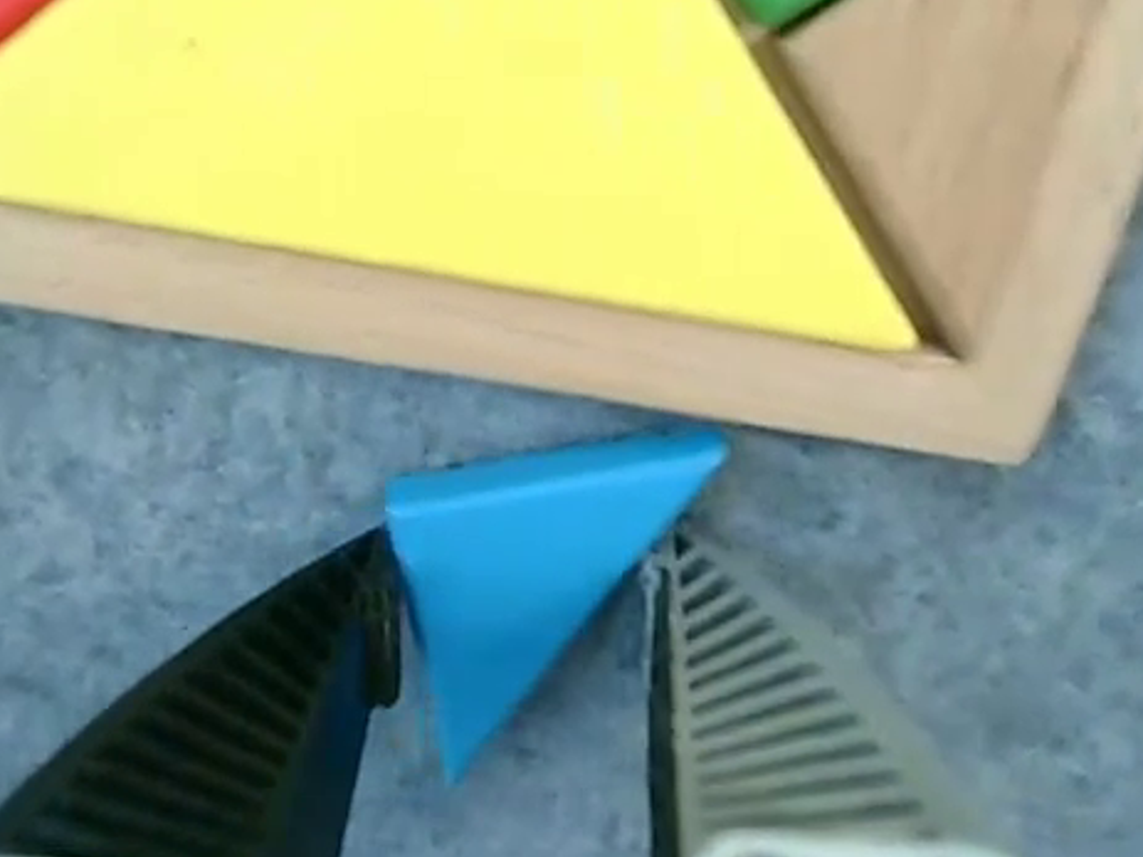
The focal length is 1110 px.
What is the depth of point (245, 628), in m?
0.102
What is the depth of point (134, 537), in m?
0.116
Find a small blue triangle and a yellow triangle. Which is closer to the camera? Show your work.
Small blue triangle: at (527, 529), depth ≈ 10.7 cm
Yellow triangle: at (418, 85), depth ≈ 8.6 cm
Comparison: 8.6 < 10.7
Answer: yellow triangle
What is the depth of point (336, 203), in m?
0.091
